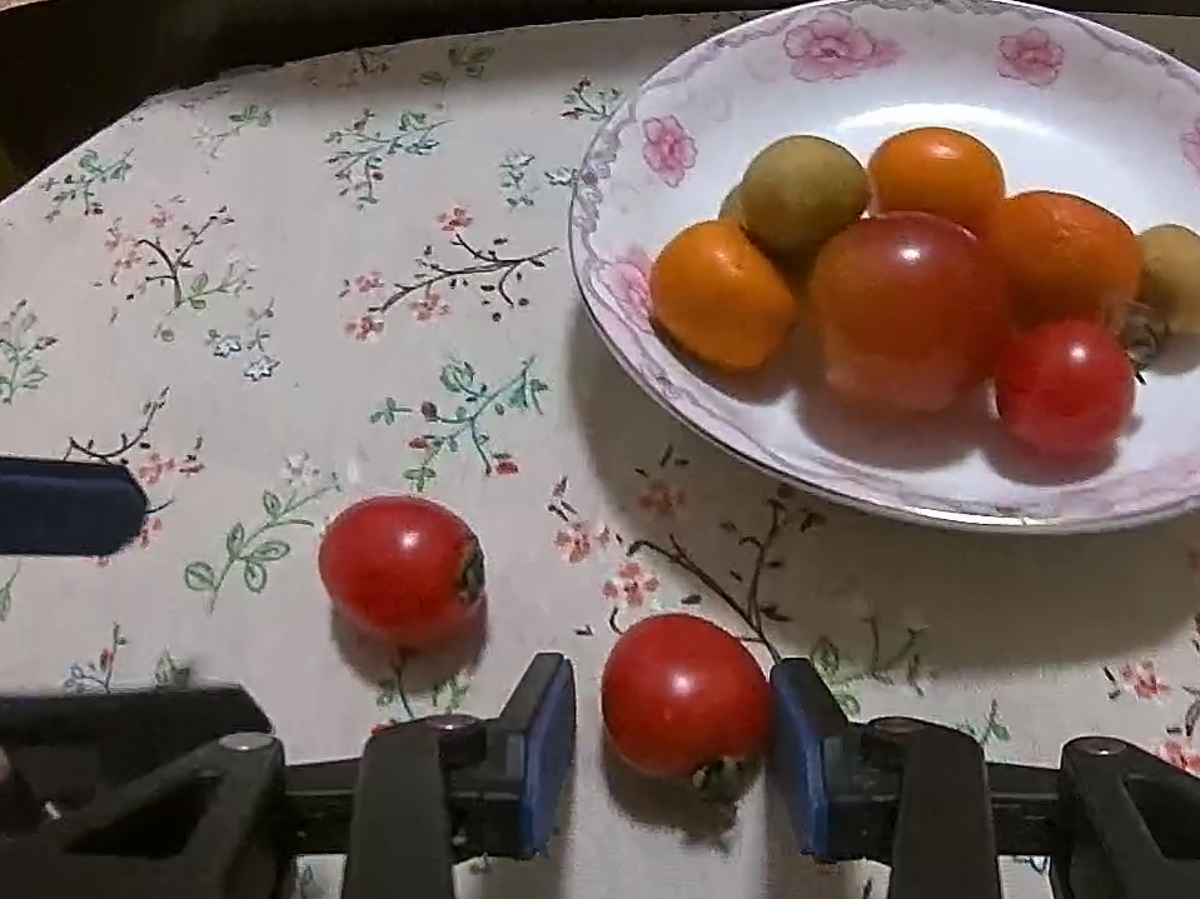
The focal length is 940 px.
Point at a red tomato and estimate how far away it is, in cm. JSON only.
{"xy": [398, 563], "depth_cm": 16.9}
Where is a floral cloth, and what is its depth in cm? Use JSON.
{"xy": [294, 291], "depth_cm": 25.3}
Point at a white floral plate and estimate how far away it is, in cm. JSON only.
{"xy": [1080, 105], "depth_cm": 23.4}
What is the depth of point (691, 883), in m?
0.152
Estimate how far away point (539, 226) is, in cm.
25.5
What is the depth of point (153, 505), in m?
0.214
